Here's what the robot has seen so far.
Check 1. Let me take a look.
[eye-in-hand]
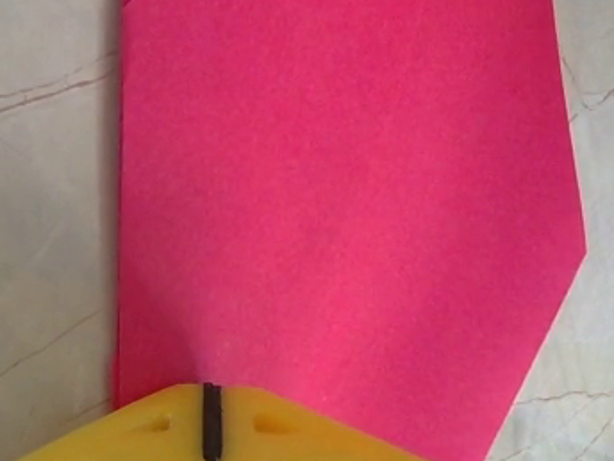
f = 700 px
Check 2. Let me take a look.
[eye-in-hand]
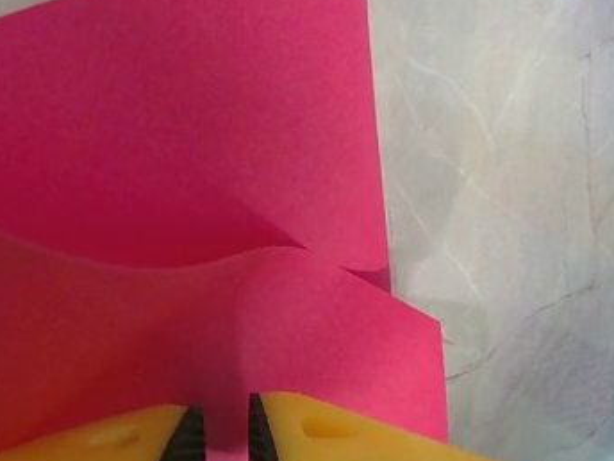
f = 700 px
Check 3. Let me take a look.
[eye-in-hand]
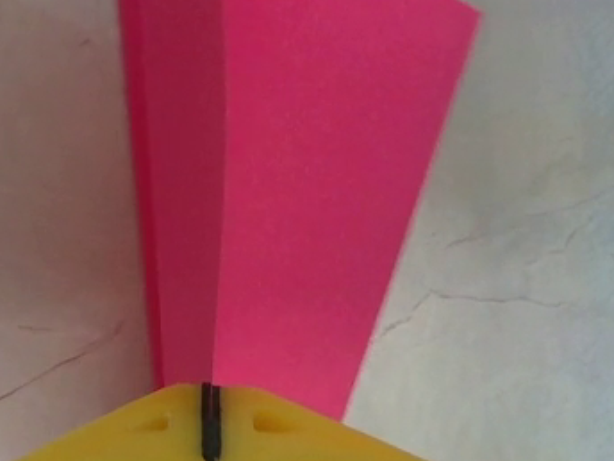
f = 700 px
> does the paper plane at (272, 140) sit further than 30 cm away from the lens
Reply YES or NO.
NO
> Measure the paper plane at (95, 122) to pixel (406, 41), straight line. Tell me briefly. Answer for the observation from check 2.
The paper plane at (95, 122) and pixel (406, 41) are 4.7 cm apart.
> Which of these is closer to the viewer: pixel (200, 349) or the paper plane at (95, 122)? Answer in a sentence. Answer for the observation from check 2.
Depth-wise, of pixel (200, 349) and the paper plane at (95, 122), the nearer is the paper plane at (95, 122).
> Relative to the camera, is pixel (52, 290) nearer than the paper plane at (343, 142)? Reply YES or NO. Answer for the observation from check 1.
YES
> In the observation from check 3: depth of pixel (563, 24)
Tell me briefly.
The distance between the lens and pixel (563, 24) is 27.6 cm.
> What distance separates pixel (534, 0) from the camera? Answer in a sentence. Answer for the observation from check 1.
Seen from the camera, pixel (534, 0) lies at a depth of 13.5 cm.
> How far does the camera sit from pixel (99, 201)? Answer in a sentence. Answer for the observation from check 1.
As far as I can tell, pixel (99, 201) is 8.1 cm from the camera.
